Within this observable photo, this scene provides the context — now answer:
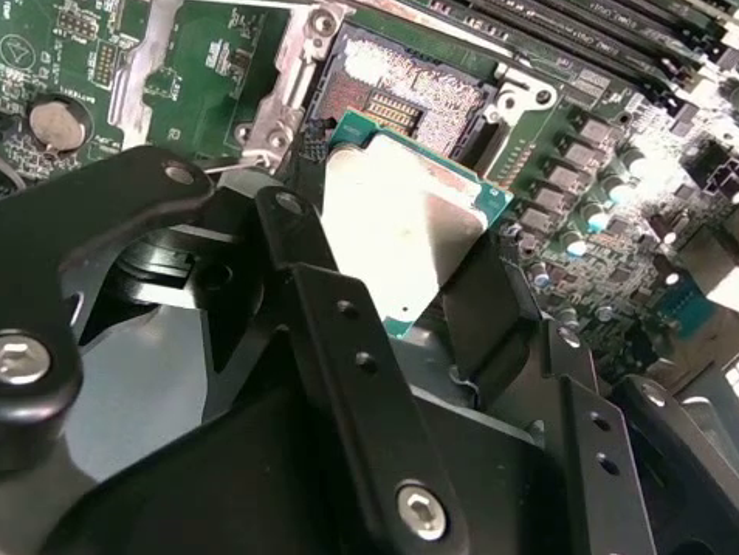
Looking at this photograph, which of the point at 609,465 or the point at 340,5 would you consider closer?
the point at 609,465

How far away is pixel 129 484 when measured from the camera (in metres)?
0.064

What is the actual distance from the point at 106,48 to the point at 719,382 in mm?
269

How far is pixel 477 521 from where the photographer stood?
0.077m

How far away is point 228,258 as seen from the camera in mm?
112

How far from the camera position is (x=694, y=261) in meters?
0.251

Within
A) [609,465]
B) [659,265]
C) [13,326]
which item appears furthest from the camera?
[659,265]

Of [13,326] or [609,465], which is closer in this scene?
[13,326]

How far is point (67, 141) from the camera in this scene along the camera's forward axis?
224 mm

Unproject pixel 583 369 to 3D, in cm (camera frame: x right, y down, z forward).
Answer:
(4.0, 1.7, 11.8)

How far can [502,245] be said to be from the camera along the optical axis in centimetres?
14.7

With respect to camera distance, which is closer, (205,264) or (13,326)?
(13,326)

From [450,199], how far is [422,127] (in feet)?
0.282

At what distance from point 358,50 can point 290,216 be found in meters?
0.113

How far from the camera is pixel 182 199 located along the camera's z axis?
0.101 metres

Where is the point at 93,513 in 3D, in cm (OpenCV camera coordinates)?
(-2.7, 2.3, 6.1)

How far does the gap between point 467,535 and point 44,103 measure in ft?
0.706

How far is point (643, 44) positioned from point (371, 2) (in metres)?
0.093

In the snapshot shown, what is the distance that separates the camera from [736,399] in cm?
24.6

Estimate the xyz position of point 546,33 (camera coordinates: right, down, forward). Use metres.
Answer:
(0.059, -0.081, 0.201)

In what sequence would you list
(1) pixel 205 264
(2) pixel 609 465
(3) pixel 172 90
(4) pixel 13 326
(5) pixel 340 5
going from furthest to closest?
(3) pixel 172 90, (5) pixel 340 5, (1) pixel 205 264, (2) pixel 609 465, (4) pixel 13 326

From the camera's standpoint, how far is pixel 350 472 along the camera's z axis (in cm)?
6.8

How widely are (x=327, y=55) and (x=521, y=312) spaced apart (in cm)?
12.2
